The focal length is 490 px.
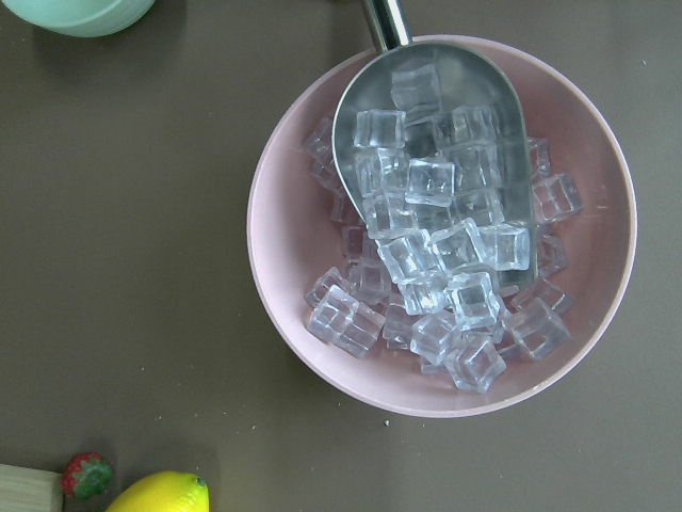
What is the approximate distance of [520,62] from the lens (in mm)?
257

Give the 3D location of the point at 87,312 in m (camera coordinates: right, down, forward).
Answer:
(-0.201, 0.046, 0.390)

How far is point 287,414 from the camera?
362mm

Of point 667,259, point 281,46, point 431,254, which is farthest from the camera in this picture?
point 281,46

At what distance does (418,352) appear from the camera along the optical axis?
283 mm

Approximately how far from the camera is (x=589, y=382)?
0.33 meters

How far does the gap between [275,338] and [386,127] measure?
178 mm

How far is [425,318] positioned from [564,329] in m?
0.07

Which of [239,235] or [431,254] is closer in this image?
[431,254]

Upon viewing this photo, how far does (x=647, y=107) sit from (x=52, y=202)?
45.0cm

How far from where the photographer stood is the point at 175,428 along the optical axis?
37.5cm

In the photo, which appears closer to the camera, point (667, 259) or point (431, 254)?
point (431, 254)

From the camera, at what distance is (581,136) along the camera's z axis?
264 mm

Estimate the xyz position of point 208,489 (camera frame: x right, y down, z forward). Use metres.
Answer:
(-0.100, 0.176, 0.369)

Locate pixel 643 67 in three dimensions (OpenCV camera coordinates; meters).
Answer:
(0.206, -0.128, 0.336)

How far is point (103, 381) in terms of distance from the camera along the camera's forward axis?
38.5 cm

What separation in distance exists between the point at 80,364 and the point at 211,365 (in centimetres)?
10.9

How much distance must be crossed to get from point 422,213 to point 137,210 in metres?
0.24

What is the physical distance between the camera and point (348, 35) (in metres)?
0.37

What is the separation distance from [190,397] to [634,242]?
312 millimetres

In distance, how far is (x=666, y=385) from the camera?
0.33 metres

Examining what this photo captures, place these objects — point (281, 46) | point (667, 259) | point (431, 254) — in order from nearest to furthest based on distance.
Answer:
point (431, 254) → point (667, 259) → point (281, 46)
